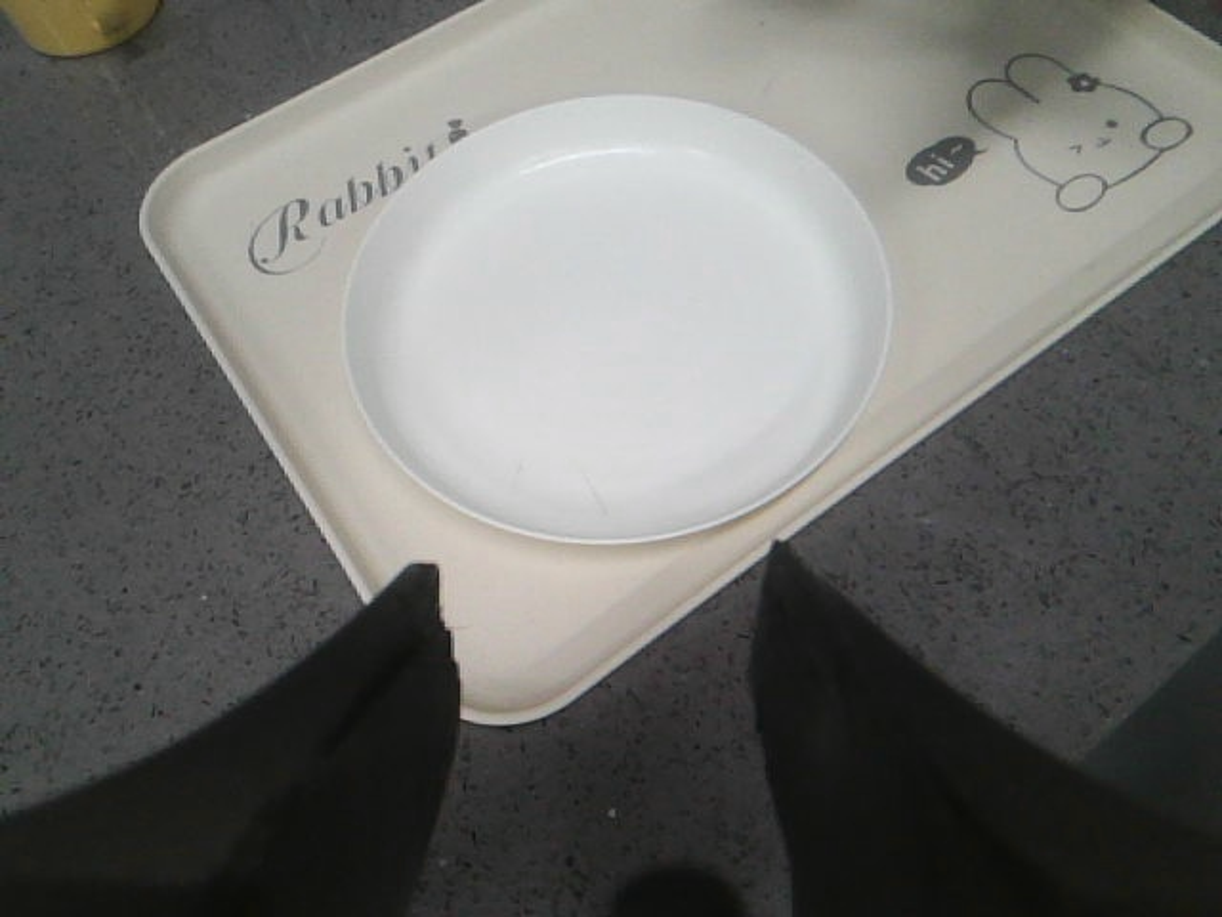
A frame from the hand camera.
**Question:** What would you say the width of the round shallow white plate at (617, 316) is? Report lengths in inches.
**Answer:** 7.2in wide.

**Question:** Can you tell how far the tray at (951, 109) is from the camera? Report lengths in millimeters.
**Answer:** 367mm, roughly.

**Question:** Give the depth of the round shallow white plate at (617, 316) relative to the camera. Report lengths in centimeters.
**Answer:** About 33.2cm from the camera.

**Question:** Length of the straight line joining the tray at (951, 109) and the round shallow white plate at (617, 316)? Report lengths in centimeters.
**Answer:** Around 15.9cm.

